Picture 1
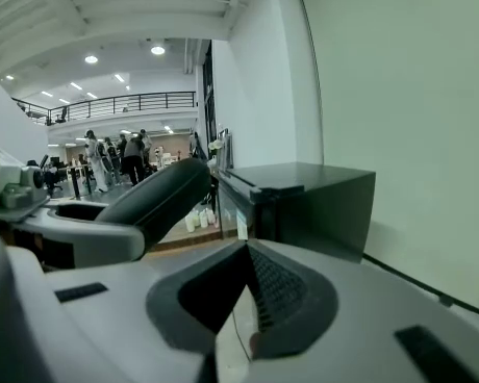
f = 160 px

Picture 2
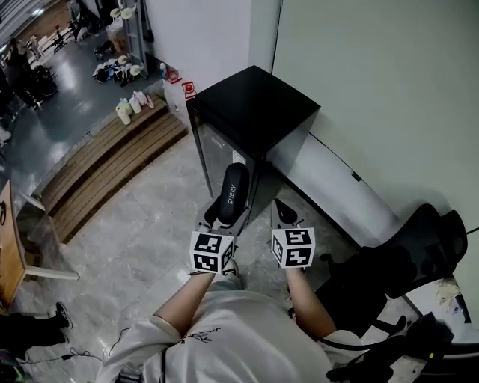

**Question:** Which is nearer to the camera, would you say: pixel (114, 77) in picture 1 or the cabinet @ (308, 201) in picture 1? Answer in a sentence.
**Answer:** Weighing pixel (114, 77) in picture 1 against the cabinet @ (308, 201) in picture 1 for camera distance, the nearer is the cabinet @ (308, 201) in picture 1.

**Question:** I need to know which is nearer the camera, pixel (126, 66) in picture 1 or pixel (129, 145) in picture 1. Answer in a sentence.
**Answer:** Of pixel (126, 66) in picture 1 and pixel (129, 145) in picture 1, the camera is closer to pixel (129, 145) in picture 1.

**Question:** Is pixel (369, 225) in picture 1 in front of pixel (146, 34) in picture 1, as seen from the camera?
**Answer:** Yes.

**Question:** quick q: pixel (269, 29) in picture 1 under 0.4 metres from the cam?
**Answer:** No.

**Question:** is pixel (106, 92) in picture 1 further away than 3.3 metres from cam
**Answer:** Yes.

